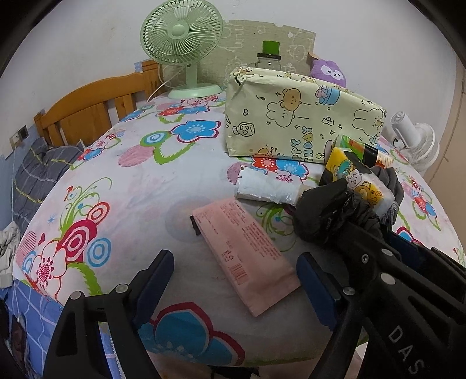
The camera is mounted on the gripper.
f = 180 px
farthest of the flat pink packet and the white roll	the white roll
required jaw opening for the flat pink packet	39 millimetres
